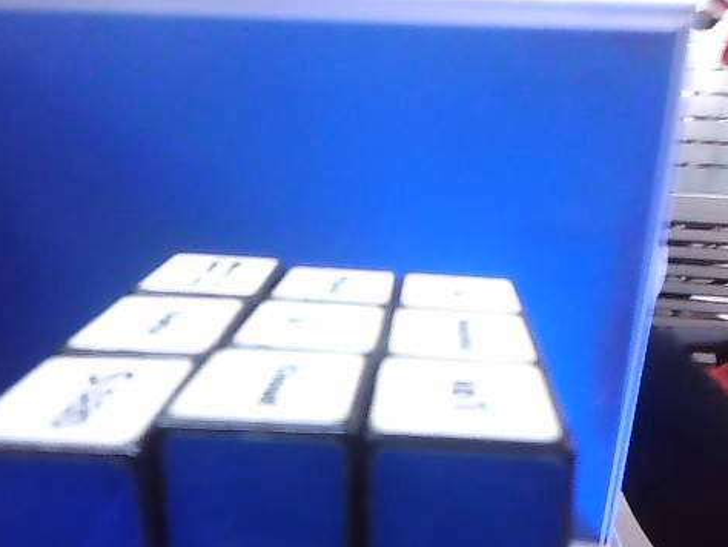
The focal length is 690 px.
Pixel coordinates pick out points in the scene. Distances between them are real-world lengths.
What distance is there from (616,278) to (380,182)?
0.20m

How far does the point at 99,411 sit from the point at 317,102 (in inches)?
18.39

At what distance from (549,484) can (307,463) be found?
0.93 inches

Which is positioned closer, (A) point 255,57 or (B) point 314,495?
(B) point 314,495

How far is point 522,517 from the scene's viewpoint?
0.229 feet

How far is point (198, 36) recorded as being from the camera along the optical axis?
20.23 inches

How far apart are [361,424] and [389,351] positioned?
1.9cm

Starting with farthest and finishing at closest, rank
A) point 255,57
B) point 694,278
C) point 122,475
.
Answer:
point 694,278 → point 255,57 → point 122,475

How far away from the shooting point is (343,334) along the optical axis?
0.09 m

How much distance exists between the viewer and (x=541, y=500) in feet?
0.23

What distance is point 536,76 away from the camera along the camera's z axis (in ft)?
1.63

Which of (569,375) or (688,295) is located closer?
(569,375)

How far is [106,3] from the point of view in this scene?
0.51 m

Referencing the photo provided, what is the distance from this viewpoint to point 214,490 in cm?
7.0

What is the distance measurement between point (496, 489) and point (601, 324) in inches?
20.35

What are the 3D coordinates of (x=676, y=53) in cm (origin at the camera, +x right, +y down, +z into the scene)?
(21.7, -15.3, 48.2)

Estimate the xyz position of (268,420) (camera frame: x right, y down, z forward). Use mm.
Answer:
(-10, 15, 70)

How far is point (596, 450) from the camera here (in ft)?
1.94

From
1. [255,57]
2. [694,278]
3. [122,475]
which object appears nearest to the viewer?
[122,475]

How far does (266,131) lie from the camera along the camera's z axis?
0.53 meters

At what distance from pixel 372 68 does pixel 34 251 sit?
32.1cm

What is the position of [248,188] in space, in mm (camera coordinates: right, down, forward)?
(-91, -67, 548)
